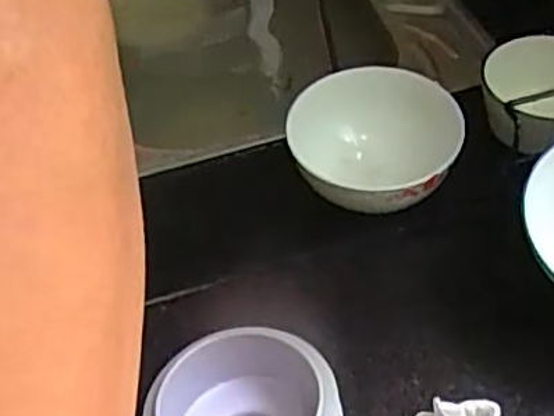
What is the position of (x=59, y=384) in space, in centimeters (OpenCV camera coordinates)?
(-4.5, 3.7, 16.6)

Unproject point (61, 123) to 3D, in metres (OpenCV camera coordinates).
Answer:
(-0.045, -0.018, 0.171)

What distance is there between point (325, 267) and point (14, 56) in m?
0.46

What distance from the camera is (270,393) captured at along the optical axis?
0.52 meters

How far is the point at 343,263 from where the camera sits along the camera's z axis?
23.94 inches

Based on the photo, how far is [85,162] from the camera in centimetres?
17.5

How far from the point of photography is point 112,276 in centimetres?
18.1

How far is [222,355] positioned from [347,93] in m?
0.25

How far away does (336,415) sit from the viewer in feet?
1.54

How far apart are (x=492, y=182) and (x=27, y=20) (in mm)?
473

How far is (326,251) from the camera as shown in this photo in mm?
612

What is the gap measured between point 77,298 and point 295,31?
2.637 ft

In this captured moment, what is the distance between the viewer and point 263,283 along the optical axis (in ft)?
1.99

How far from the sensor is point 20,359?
0.16 m

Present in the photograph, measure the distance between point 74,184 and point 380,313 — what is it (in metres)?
0.47

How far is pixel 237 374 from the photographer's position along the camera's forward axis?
0.52 m

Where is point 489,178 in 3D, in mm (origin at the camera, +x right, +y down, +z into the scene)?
(162, -22, 594)
